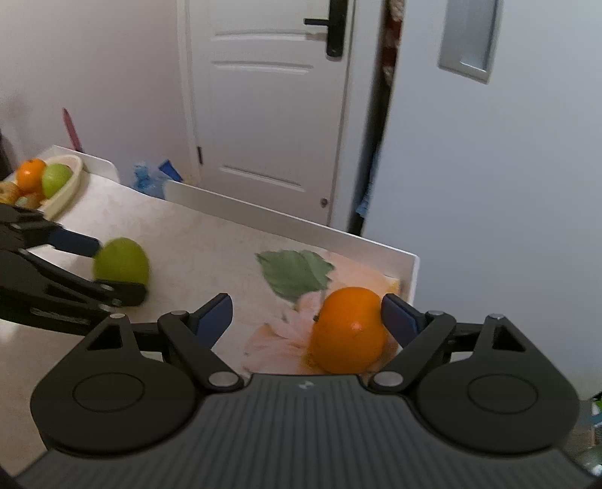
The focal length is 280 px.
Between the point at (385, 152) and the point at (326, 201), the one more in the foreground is the point at (385, 152).
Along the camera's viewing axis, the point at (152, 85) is 39.4 inches out.
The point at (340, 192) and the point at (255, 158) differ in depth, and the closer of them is the point at (340, 192).
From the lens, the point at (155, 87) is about 40.3 inches away.
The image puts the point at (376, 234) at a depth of 12.3 inches.
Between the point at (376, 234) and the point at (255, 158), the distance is 43.4 inches.
